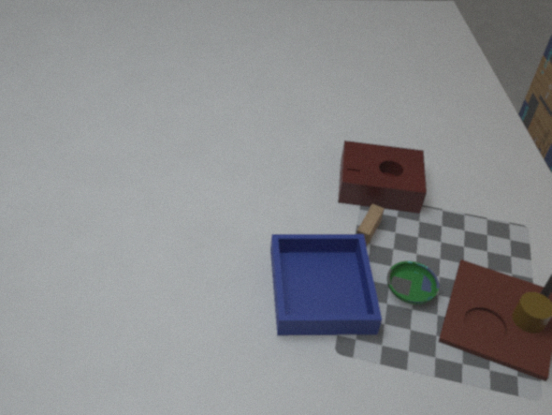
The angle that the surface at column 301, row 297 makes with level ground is 0°.
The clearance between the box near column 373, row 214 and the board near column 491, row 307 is 11 centimeters.
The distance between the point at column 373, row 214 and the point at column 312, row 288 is 14 centimeters.
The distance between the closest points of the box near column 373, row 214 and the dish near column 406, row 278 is 5 centimeters.
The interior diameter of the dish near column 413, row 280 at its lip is 6 centimeters.
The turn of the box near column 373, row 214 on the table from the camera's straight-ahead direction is 22°.
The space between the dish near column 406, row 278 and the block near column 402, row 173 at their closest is 10 centimeters.
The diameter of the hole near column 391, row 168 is 3 centimeters.
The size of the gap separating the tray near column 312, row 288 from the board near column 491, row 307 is 7 centimeters.
